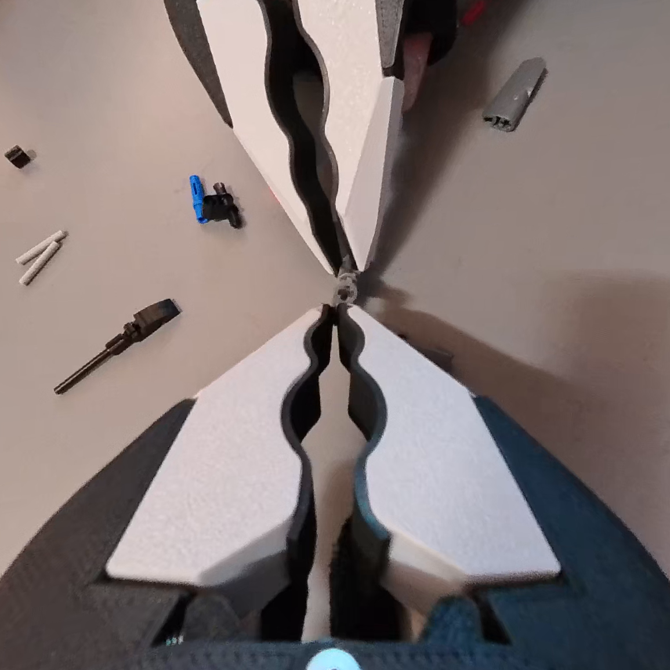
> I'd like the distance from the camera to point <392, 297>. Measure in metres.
In this image, the depth of point <392, 297> is roughly 0.193m.
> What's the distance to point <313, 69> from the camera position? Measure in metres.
From the viewpoint of this photo, point <313, 69> is 0.197m away.
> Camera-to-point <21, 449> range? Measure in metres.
Relative to the camera, point <21, 449> sits at a depth of 0.185m.
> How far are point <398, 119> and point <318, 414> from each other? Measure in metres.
Between point <398, 119> and point <318, 414>, the distance is 0.107m.
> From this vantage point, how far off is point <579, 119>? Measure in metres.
Along the camera's viewing axis, point <579, 119> is 0.214m out.
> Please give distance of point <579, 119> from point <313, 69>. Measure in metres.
Point <313, 69> lies at a distance from point <579, 119> of about 0.120m.
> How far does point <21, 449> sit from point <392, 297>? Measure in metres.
A string stretched from point <392, 297> to point <21, 449> would measure 0.161m.
